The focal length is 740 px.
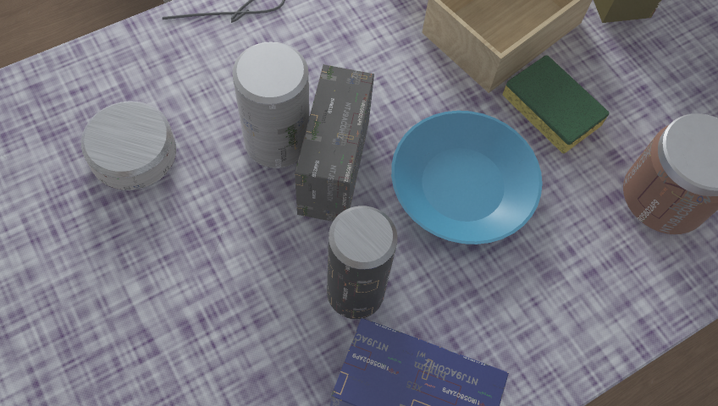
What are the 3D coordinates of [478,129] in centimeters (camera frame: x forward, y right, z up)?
(75.1, 12.2, 7.4)

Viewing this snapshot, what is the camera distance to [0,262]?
0.68 metres

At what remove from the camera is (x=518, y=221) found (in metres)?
0.70

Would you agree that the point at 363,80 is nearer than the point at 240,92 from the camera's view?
No

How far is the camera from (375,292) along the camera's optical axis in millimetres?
614

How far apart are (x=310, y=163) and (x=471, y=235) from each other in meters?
0.17

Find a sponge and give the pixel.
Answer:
[555, 103]

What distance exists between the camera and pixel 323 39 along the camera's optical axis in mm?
811

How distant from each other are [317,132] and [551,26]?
0.29 m

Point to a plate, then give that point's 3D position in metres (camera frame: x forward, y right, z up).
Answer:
(466, 177), at (0.739, 0.108, 0.026)

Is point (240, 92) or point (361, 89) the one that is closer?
point (240, 92)

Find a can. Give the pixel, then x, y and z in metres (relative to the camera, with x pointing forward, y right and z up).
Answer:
(360, 260), at (0.555, 0.001, -0.043)

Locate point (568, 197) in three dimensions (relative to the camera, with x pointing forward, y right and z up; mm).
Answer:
(740, 209, 5)

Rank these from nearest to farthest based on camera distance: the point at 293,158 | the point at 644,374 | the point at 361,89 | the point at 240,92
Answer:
1. the point at 240,92
2. the point at 361,89
3. the point at 293,158
4. the point at 644,374

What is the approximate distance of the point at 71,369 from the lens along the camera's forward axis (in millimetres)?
641

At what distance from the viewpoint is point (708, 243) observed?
2.378 ft

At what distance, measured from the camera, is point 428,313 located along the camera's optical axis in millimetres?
679

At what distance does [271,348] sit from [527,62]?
16.21 inches

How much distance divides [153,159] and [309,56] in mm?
210

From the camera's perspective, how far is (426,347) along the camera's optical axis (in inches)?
23.22
